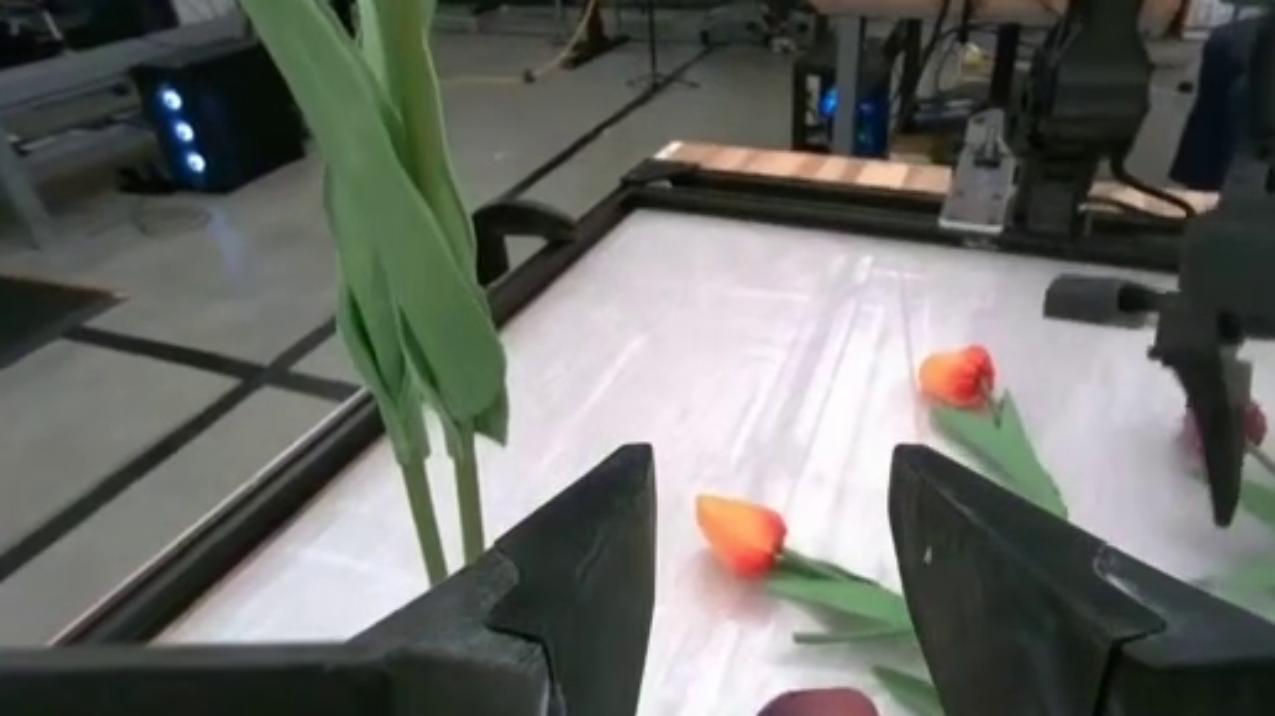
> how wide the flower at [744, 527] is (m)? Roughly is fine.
about 0.04m
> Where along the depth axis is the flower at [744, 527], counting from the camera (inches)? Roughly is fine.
about 14in
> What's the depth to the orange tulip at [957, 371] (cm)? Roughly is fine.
about 47cm
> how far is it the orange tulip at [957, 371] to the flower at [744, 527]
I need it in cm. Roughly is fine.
about 18cm
